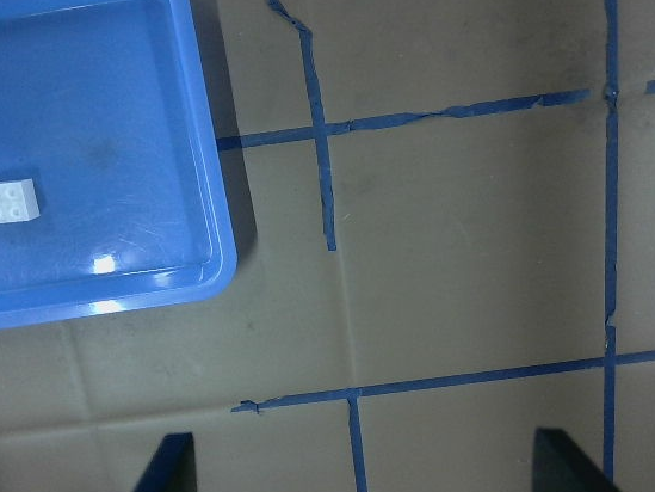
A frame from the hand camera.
Pixel <535, 152> appears at a camera distance of 0.460 m.
Along the camera's viewing axis, pixel <146, 251> is 0.475 m out.
Pixel <226, 260> sits 0.449 m from the camera.
The camera is separated from pixel <595, 198> by 0.471 m.
